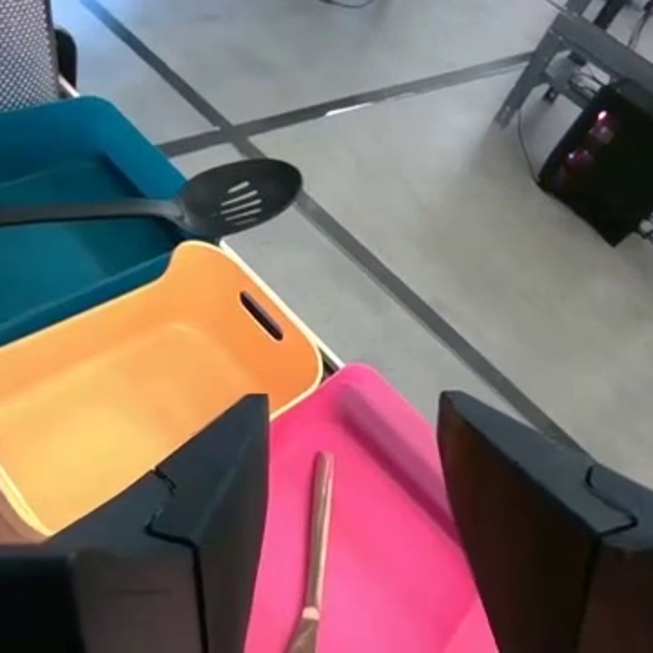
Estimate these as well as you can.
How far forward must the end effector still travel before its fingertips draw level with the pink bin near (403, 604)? ~200 millimeters
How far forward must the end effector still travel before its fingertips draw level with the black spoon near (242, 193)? ~372 millimeters
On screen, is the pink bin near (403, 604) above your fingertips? No
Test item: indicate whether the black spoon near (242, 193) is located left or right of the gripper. Left
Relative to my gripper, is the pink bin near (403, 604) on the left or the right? Right
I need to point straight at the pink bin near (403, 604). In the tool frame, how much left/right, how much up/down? Right 51 millimeters and down 254 millimeters
